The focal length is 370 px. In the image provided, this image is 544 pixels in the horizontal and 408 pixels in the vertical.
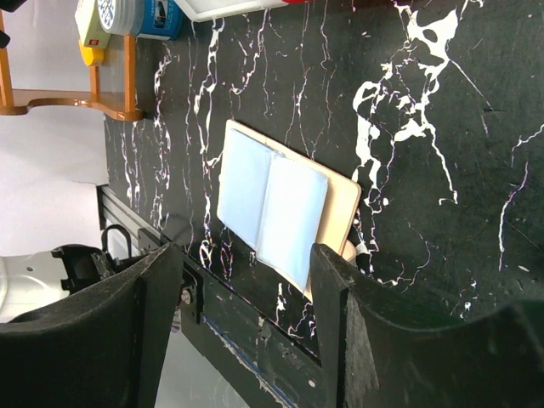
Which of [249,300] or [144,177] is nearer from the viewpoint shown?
[249,300]

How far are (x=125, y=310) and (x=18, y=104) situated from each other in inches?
18.71

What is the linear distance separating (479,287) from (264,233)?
0.165 meters

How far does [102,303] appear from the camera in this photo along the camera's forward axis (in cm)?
8.1

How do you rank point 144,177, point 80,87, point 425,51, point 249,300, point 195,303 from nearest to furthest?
point 425,51 < point 249,300 < point 195,303 < point 144,177 < point 80,87

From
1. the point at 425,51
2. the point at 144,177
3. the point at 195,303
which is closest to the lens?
the point at 425,51

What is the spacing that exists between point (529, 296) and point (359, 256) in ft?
0.326

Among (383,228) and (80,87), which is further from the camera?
(80,87)

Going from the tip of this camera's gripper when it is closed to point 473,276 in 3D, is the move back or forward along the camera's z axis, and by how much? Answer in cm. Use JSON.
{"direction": "forward", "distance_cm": 4.6}

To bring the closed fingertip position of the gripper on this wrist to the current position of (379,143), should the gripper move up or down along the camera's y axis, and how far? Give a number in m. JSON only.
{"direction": "up", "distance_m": 0.056}

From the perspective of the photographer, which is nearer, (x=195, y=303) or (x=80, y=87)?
(x=195, y=303)

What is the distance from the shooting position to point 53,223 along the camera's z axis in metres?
0.704

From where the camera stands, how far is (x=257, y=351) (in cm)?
37.4

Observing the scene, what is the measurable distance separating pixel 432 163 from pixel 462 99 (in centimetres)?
3.6

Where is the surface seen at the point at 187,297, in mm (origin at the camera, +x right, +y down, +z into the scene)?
(-109, 120, 470)

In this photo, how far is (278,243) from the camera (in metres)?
0.297

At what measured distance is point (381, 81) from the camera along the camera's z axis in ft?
0.724

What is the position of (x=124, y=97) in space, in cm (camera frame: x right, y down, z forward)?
(-21.1, -15.3, 52.1)

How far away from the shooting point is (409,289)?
226 mm

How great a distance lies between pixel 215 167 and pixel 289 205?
0.134 m

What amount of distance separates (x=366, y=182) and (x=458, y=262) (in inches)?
2.82

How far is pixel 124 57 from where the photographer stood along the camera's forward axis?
47.0 cm

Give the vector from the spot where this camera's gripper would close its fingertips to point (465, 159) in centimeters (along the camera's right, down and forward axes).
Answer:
(11.1, -4.2, 4.2)

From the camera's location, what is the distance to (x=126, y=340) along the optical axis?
0.284 feet

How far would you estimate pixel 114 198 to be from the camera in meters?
0.689

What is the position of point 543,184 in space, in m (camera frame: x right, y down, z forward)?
(0.121, -0.009, 0.166)

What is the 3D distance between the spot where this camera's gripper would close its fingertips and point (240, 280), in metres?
0.235
